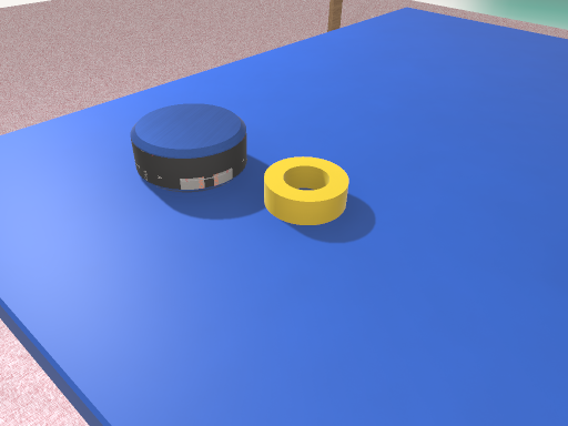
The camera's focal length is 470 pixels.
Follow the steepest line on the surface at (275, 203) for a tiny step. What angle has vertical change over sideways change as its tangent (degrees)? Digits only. 90
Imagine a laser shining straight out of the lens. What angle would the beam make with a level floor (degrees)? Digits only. 36
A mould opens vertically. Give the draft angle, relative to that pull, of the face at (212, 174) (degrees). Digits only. 0
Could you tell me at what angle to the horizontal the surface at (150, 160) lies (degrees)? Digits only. 90
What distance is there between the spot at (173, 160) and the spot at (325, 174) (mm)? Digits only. 105
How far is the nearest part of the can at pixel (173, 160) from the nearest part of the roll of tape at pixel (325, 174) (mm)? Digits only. 26
